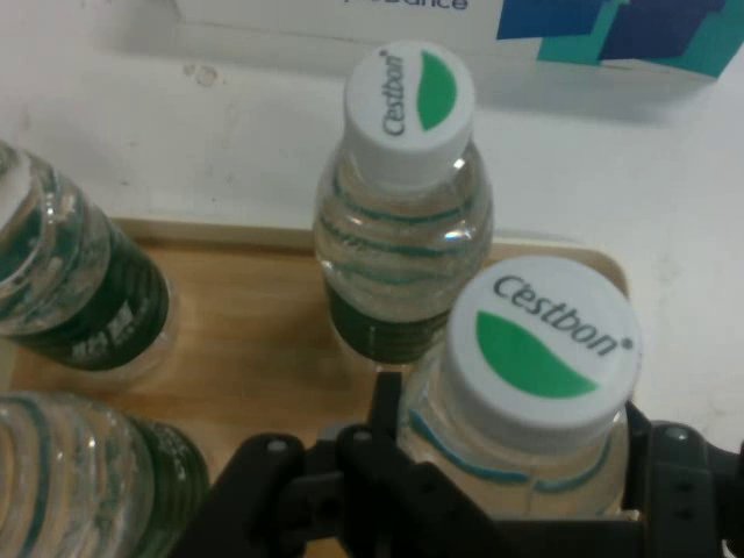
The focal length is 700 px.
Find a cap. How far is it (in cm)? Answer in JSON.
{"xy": [409, 92], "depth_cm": 16.6}
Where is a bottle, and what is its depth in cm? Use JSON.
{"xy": [513, 406], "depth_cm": 11.7}
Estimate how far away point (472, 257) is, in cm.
22.2
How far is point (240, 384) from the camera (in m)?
0.33
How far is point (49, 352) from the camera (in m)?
0.27
